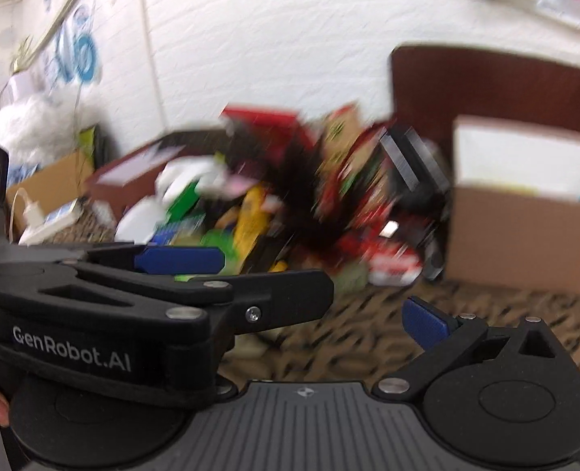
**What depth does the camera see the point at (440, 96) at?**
0.43 m

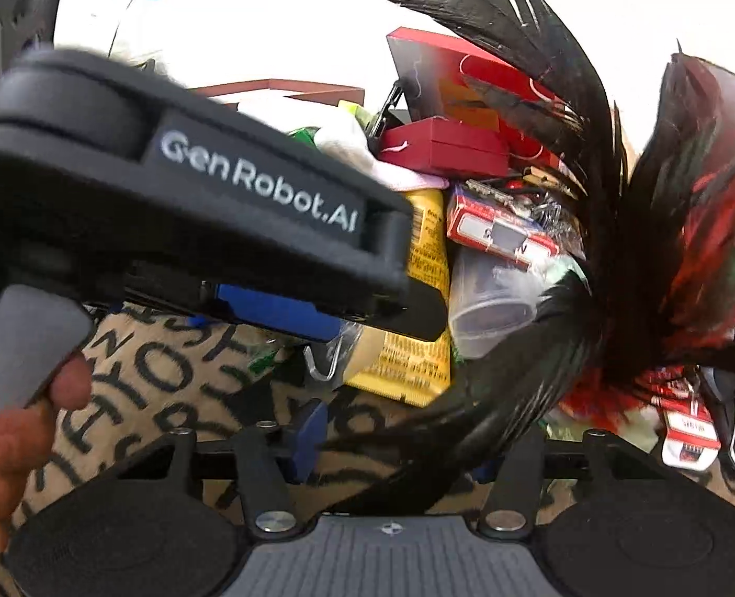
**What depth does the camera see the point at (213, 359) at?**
0.19 m

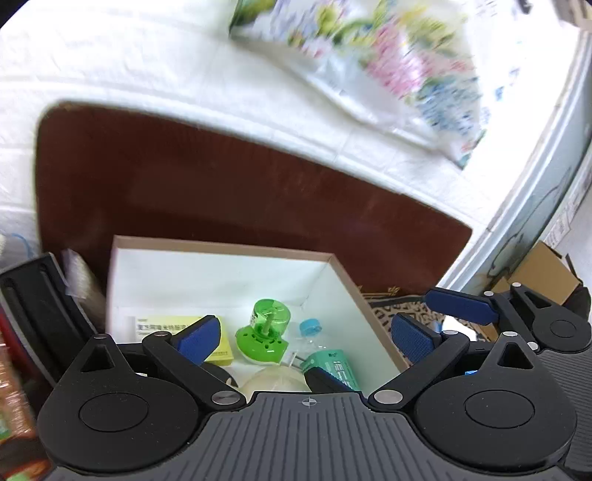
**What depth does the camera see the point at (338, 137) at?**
0.34 m

